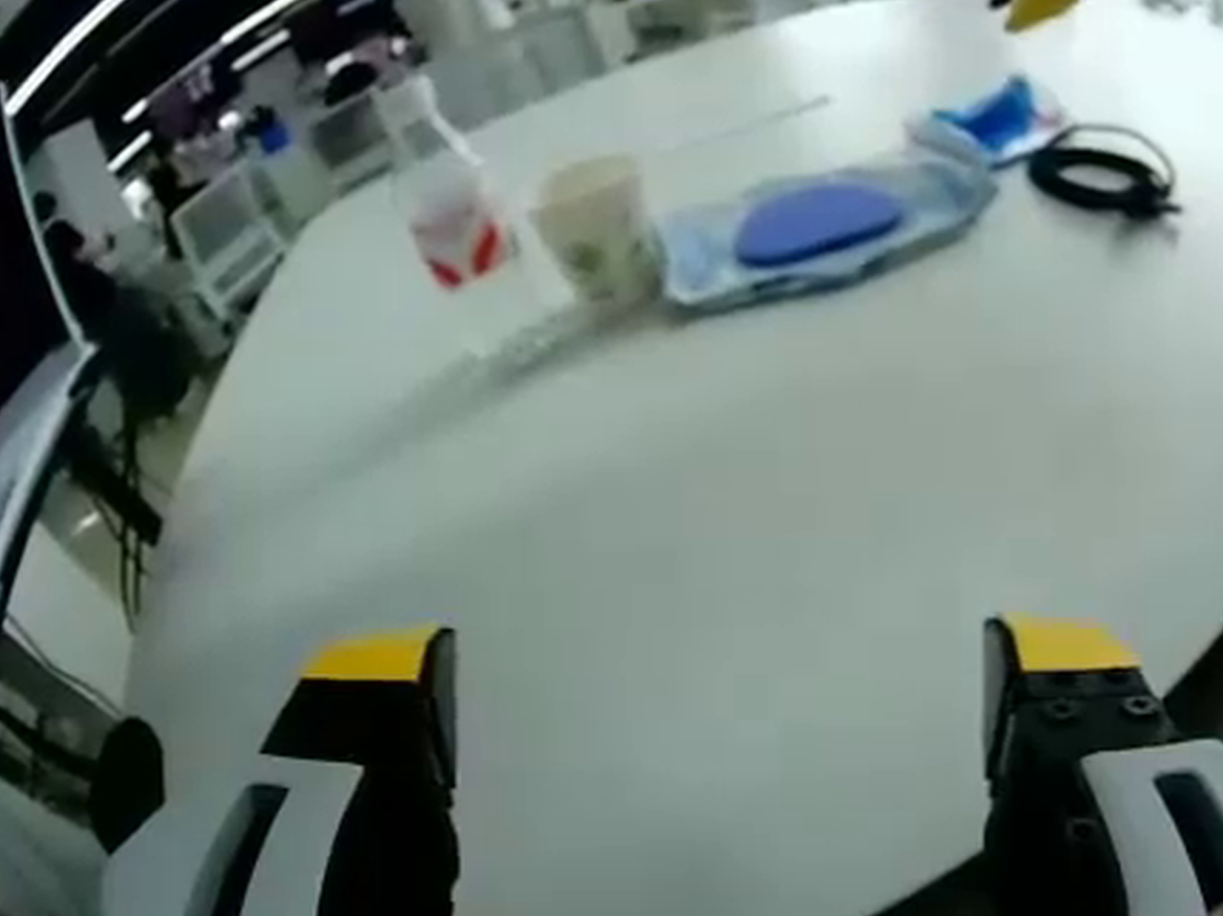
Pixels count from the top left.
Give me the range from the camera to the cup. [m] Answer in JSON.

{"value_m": 0.322}

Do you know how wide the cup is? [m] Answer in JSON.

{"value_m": 0.062}

